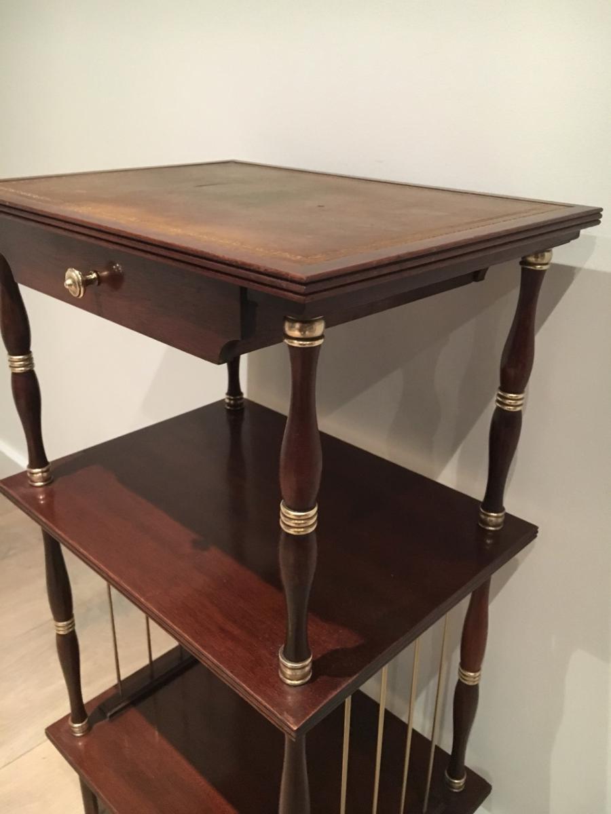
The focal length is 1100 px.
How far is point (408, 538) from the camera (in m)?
0.986
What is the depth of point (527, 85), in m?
0.934
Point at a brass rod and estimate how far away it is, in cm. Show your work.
Pixel: (114, 640)
Opposite edges: (107, 582), (121, 694)
Span in pixels = √((121 - 107)² + (694 - 582)²) = 113 px
Real span ≈ 12.1 cm
Distance = focal length · real span / span in pixels = 1100 · 12.1 / 113 = 117.8 cm
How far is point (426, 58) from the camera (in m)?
0.983
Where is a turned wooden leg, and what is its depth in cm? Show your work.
Pixel: (494, 500)
Opposite edges: (453, 789), (535, 256)
Span in pixels = √((535 - 453)² + (789 - 256)²) = 539 px
Real span ≈ 47.4 cm
Distance = focal length · real span / span in pixels = 1100 · 47.4 / 539 = 96.7 cm
